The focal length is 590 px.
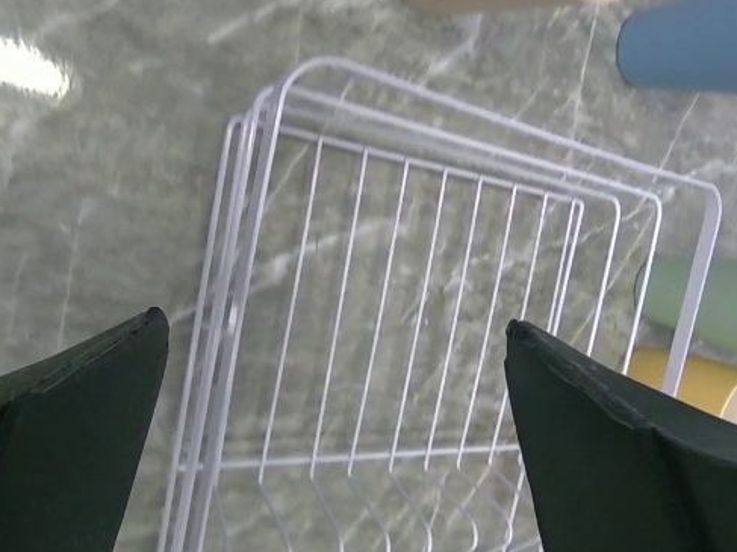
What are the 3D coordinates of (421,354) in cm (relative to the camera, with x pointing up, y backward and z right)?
(-5.6, -42.3, 3.7)

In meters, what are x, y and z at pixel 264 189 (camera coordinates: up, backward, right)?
(0.033, -0.225, -0.040)

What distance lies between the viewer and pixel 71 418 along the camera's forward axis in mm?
101

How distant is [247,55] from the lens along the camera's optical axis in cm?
31.6

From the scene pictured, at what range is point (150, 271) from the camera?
0.314 m

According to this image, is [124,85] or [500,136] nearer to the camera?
[124,85]

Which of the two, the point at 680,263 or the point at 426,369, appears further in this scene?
the point at 680,263

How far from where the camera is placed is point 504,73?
410mm

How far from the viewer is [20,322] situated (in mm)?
287

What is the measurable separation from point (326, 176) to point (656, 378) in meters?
0.365

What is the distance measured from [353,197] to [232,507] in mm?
207

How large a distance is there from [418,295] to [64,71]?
0.822 ft

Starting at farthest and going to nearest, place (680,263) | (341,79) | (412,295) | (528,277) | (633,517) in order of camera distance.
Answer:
(680,263)
(528,277)
(412,295)
(341,79)
(633,517)

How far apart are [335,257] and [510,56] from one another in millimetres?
190

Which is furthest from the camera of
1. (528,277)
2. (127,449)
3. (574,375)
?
(528,277)

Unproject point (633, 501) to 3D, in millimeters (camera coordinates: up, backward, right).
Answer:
(-31, -82, 36)

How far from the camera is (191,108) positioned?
307 mm

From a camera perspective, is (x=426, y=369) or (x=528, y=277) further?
(x=528, y=277)

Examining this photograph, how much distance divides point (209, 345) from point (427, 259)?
0.175 meters

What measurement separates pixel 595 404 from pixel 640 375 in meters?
0.496

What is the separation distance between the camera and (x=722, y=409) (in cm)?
47.6

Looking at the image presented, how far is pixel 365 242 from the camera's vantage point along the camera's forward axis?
38.0 centimetres

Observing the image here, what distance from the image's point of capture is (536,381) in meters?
0.126
